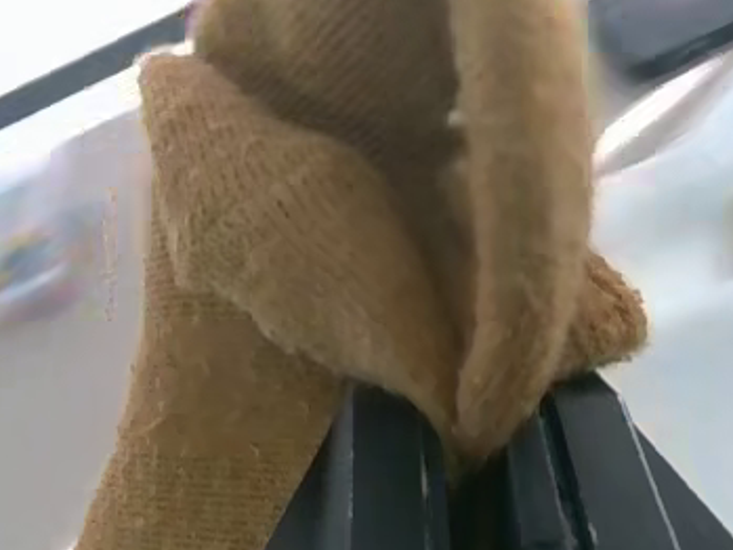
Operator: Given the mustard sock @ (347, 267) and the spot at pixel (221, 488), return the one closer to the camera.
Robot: the mustard sock @ (347, 267)
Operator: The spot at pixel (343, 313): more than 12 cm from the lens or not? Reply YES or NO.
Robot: NO
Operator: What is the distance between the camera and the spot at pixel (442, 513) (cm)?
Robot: around 6.2 cm
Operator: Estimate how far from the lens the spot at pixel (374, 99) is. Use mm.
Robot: around 85 mm
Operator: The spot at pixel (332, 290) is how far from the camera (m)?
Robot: around 0.076 m
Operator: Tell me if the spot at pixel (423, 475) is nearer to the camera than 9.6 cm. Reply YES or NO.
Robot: YES
